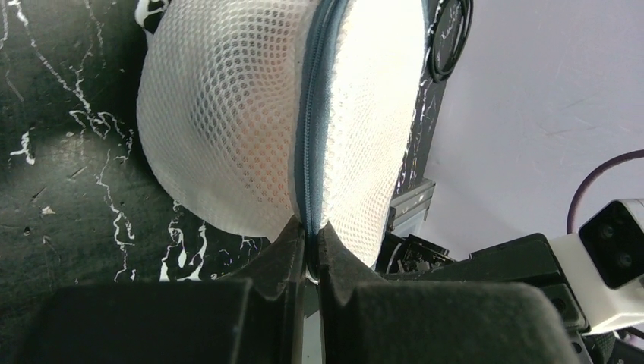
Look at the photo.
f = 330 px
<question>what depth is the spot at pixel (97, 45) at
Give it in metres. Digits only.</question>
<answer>0.169</answer>
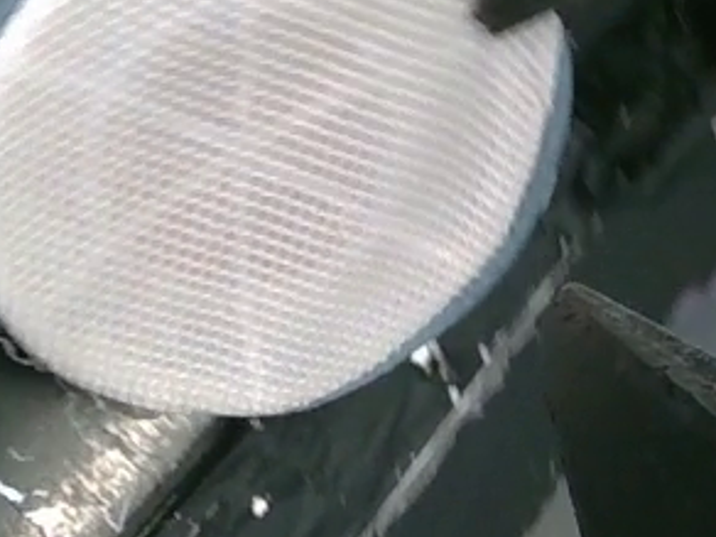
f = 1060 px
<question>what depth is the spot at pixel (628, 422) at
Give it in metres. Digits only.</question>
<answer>0.122</answer>
